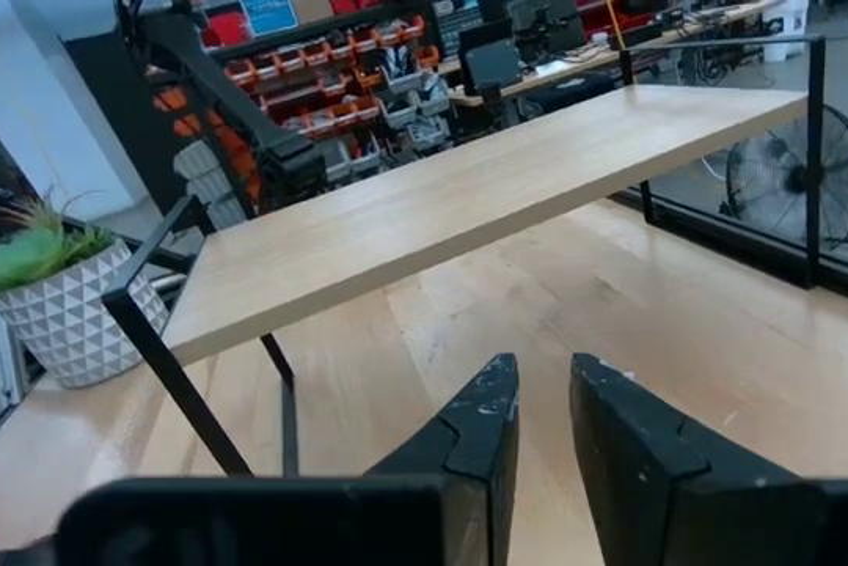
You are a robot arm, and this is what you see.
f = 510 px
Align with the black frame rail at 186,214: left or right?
Left.
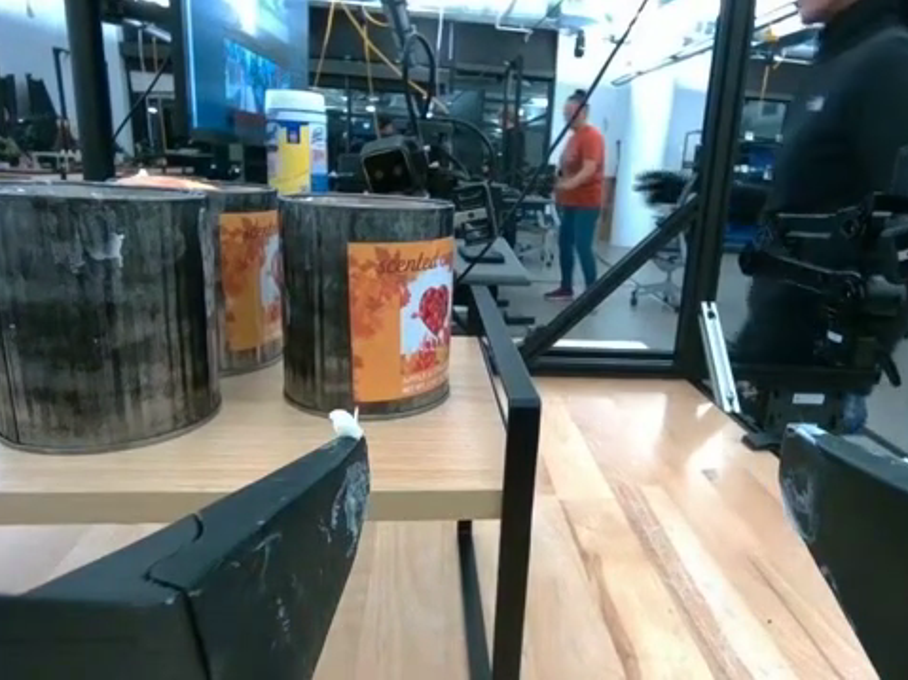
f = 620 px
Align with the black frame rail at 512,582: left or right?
Left.
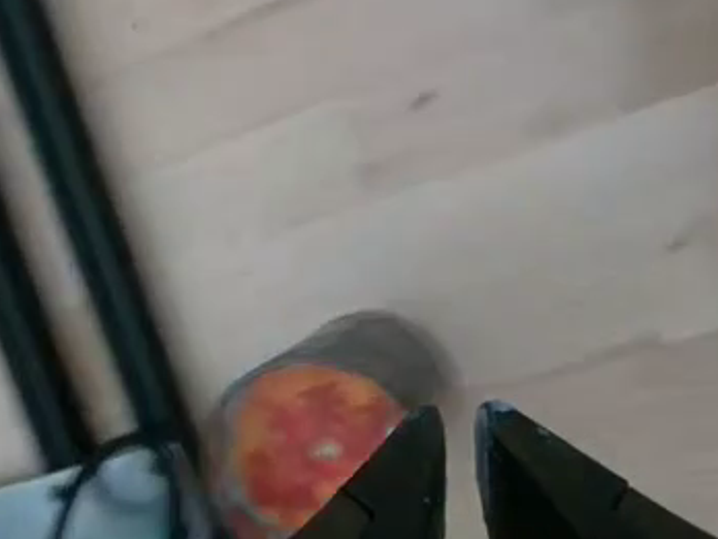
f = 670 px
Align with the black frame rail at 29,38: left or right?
Left.
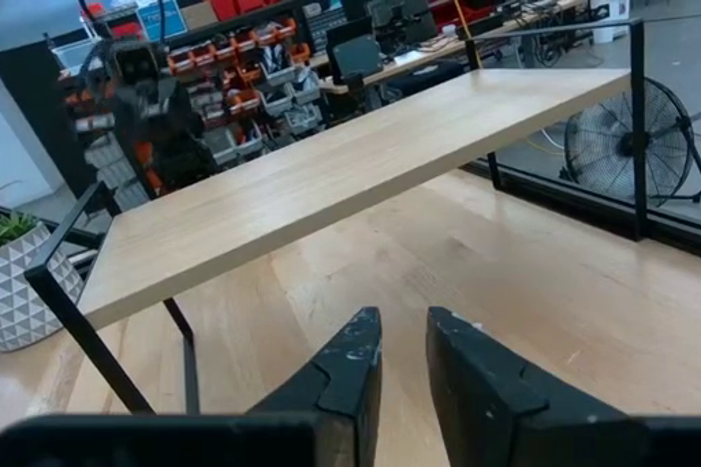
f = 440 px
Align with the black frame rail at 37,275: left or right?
Left.
